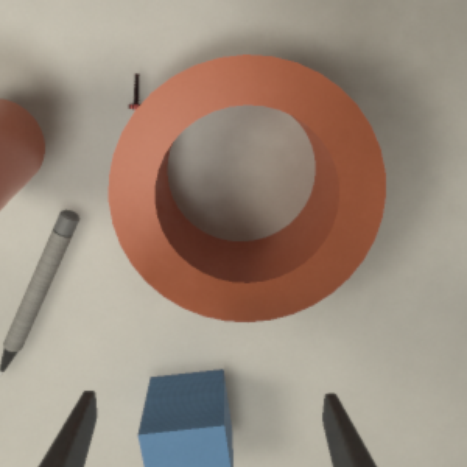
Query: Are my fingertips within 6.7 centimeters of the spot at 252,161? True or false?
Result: false
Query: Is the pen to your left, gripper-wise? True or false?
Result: true
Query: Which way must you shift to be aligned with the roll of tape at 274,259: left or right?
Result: right
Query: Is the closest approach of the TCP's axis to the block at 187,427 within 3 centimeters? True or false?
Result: false
